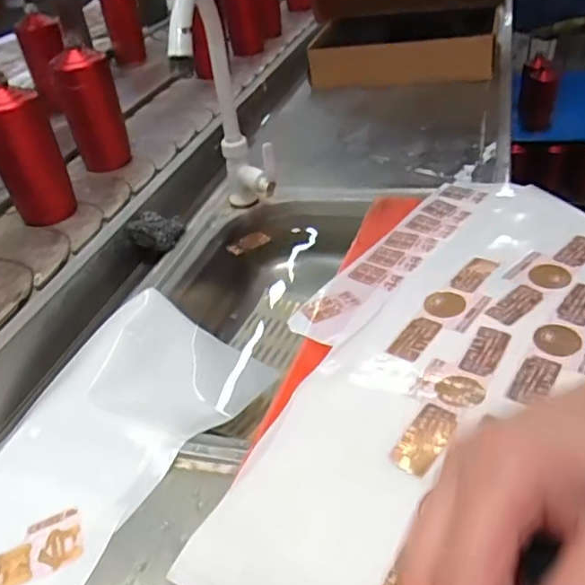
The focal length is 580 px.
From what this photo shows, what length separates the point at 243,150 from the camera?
776mm

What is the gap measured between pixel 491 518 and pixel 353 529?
21.2 centimetres

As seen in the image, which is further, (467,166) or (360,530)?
(467,166)

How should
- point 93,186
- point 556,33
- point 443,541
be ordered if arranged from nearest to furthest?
point 443,541, point 93,186, point 556,33

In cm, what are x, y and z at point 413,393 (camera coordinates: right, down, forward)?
(9.7, 8.1, 47.2)

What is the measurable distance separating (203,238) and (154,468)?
0.363 meters

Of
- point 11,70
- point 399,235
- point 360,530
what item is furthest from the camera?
point 11,70

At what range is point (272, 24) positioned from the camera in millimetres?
1432

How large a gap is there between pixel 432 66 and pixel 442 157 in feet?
1.066

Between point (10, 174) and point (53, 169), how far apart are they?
0.174 feet

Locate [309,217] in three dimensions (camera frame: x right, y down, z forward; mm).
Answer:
(25, -107, 830)

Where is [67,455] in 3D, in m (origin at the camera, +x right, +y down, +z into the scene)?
(-0.189, 0.137, 0.493)

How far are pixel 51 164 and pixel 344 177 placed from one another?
404mm

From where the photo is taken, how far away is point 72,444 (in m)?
0.499

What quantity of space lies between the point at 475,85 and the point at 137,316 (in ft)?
2.639

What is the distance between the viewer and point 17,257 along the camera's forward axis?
74.0 cm

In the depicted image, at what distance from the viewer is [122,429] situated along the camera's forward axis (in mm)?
513

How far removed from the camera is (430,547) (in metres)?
0.193

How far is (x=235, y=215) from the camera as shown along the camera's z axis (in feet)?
2.691

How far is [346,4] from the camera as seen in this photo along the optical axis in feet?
4.169

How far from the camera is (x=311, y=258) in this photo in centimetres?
79.0

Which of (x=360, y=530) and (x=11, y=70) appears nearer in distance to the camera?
(x=360, y=530)

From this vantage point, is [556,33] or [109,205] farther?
[556,33]
